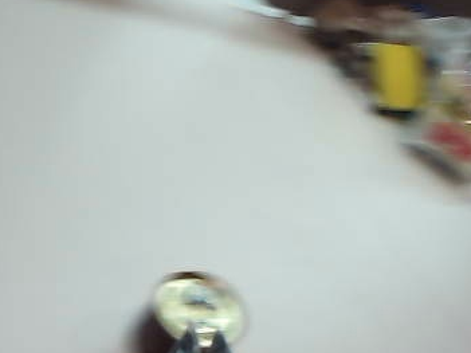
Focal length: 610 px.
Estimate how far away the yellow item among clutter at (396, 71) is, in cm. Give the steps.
Actual size ≈ 10.3 cm
Opposite edges: (396, 44), (396, 110)
Size in pixels = 110 - 44 = 66 px
Distance = focal length * actual size / size in pixels = 610 * 10.3 / 66 = 95.2 cm
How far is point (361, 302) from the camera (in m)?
0.513
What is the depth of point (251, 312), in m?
0.431
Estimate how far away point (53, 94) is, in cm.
51.0
